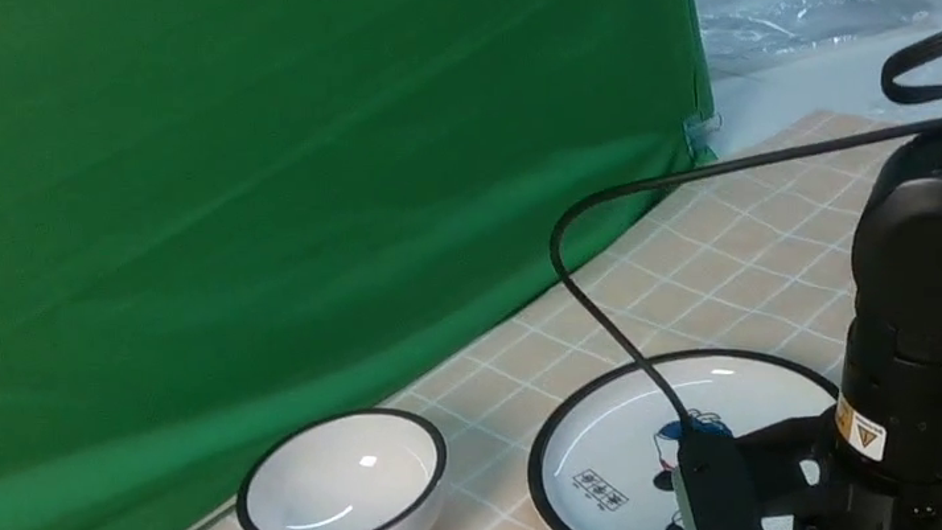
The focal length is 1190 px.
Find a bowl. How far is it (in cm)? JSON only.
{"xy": [338, 501], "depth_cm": 66.7}
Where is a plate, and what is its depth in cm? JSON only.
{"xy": [603, 455], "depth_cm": 70.5}
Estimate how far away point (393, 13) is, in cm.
70.9
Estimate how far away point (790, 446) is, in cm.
49.6
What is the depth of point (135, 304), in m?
0.651
